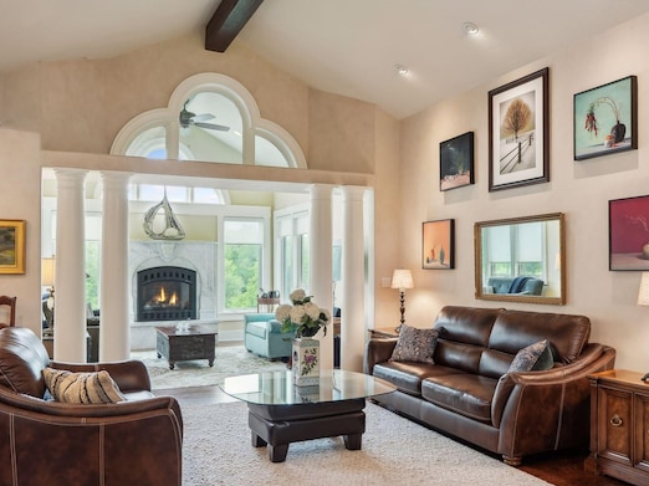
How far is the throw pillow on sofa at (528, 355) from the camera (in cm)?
442.6
